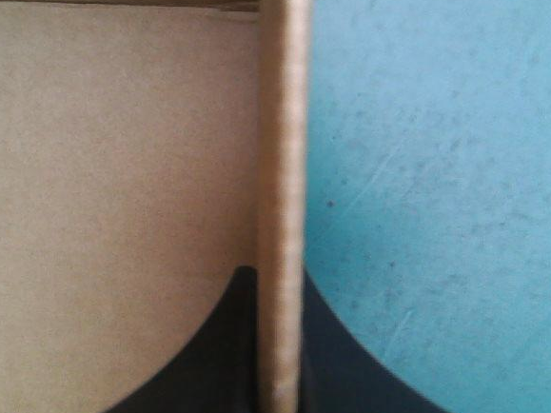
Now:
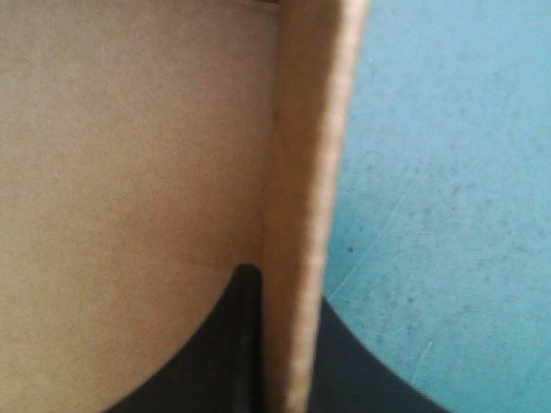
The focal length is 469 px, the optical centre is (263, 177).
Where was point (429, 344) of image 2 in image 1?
[408, 313]
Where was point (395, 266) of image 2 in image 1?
[378, 226]
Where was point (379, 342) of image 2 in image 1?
[353, 307]
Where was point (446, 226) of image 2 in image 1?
[440, 185]
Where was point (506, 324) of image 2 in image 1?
[497, 299]
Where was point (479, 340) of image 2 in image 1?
[464, 313]
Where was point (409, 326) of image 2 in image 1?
[388, 293]
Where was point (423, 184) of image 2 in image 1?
[418, 135]
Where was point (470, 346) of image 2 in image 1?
[454, 320]
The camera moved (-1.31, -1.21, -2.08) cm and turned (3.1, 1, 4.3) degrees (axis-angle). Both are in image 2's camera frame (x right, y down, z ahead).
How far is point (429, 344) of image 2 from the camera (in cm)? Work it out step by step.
In image 1: (408, 313)
Lens distortion: small
Without the rotation = (408, 313) rotated by (-3.1, -1, -4.3) degrees = (412, 329)
Parallax in x = 412 - 429 = -17 px
Pixels from centre = 412 - 263 = 149 px
Depth = (focal length * move right - pixels from centre * move ahead) / parallax = (469 * (-1.31) - 149 * (-2.08)) / (-17) = (-614.39 - (-309.92)) / (-17) = -304.47 / (-17) = 17.9 cm
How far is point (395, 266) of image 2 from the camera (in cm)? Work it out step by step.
In image 1: (378, 226)
Lens distortion: small
Without the rotation = (378, 226) rotated by (-3.1, -1, -4.3) degrees = (374, 243)
Parallax in y = 243 - 266 = -23 px
Pixels from centre = 243 - 177 = 66 px
Depth = (focal length * move down - pixels from centre * move ahead) / parallax = (469 * (-1.21) - 66 * (-2.08)) / (-23) = (-567.49 - (-137.28)) / (-23) = -430.21 / (-23) = 18.7 cm
